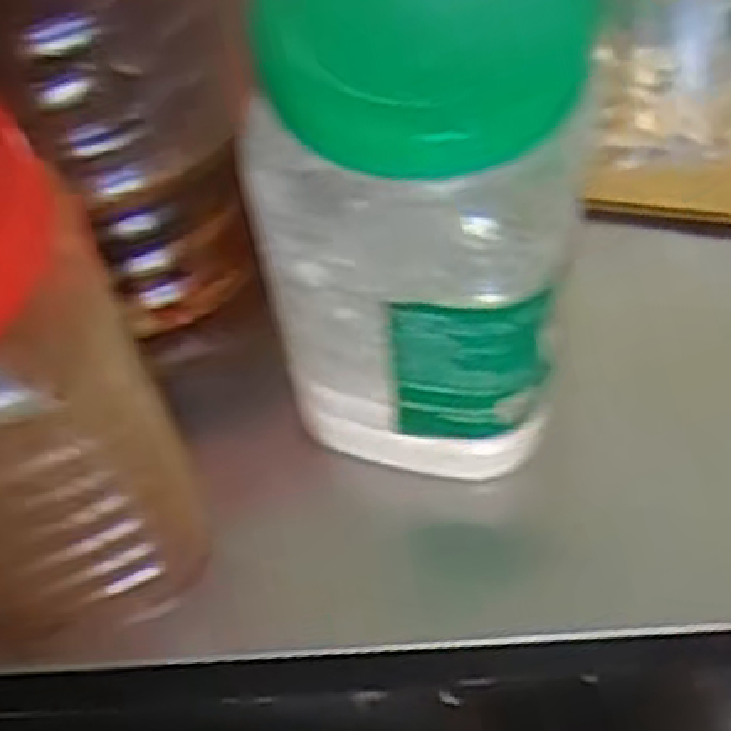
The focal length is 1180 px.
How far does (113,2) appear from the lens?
1.211ft

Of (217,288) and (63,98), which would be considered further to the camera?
(217,288)

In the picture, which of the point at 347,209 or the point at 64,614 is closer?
the point at 347,209

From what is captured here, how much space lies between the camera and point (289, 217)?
1.135ft

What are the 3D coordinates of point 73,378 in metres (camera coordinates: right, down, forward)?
(-0.078, 0.004, 0.321)

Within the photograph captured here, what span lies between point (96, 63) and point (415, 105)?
0.13 metres

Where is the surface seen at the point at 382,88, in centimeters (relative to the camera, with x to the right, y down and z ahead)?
(0.5, -7.2, 31.2)

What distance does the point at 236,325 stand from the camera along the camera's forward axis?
513 millimetres

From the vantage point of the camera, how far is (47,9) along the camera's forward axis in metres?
0.36

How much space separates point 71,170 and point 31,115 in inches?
1.05

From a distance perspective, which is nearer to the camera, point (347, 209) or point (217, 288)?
point (347, 209)

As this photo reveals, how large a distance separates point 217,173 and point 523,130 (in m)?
0.16

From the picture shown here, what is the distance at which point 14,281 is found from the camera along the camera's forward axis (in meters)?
0.30

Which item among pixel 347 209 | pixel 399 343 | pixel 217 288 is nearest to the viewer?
pixel 347 209

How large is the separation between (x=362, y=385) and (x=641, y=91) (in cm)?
18.1

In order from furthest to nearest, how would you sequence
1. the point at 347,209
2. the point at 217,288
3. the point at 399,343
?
the point at 217,288, the point at 399,343, the point at 347,209

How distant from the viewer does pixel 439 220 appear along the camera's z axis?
13.03 inches

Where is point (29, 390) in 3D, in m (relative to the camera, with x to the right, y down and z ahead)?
(-0.087, 0.007, 0.312)

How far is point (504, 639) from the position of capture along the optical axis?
415 mm

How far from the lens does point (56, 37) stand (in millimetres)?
369

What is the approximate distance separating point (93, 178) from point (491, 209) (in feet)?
0.51

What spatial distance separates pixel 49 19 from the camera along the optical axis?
1.190 feet

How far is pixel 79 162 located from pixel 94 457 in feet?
0.38
